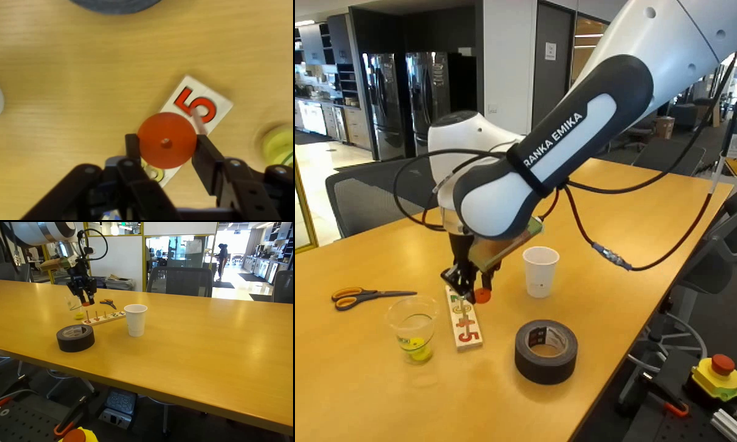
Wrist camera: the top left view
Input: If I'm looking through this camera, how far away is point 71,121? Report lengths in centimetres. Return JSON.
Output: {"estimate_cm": 28.4}
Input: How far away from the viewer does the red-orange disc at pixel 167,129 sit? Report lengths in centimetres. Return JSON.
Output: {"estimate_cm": 16.2}
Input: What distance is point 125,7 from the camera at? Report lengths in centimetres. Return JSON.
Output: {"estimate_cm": 19.4}
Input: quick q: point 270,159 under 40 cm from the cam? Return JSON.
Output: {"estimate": true}
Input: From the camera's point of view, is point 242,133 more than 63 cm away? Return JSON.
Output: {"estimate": false}
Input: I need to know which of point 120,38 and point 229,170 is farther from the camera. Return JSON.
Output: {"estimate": "point 120,38"}
